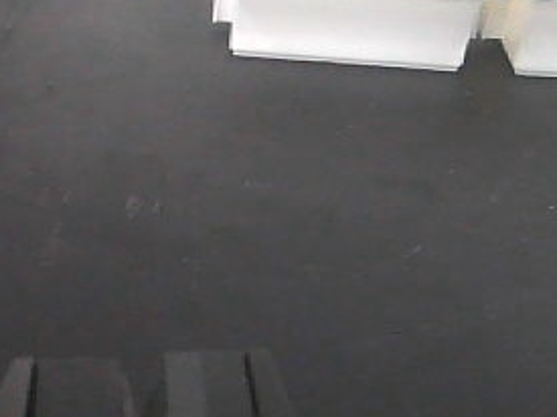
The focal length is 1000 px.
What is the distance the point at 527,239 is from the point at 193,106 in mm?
177

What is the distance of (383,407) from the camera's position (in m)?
0.345

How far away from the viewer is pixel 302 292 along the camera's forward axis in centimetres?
39.3

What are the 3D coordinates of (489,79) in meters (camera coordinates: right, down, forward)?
(0.115, -0.072, 0.573)

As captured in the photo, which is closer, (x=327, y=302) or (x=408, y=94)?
(x=327, y=302)

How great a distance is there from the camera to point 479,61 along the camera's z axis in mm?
594

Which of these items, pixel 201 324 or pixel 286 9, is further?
pixel 286 9

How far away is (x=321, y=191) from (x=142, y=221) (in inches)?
3.36

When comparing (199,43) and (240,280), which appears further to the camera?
(199,43)

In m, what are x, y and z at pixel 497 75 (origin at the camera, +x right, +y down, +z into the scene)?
(0.120, -0.075, 0.580)

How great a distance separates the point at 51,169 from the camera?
1.481 feet

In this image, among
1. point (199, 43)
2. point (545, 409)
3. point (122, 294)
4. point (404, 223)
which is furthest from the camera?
point (199, 43)

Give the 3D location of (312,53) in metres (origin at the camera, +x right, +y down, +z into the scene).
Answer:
(0.019, -0.088, 0.573)

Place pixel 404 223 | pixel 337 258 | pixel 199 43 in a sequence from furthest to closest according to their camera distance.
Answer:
pixel 199 43 → pixel 404 223 → pixel 337 258

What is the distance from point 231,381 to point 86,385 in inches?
0.61

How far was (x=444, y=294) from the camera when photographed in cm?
40.2

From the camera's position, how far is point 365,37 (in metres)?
0.567

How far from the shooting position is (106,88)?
52.6 centimetres

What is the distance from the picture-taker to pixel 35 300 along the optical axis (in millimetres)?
370

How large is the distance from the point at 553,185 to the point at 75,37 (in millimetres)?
278

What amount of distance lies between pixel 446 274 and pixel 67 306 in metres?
0.152

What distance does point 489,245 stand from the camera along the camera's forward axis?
1.428 ft

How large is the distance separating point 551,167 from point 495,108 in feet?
0.191
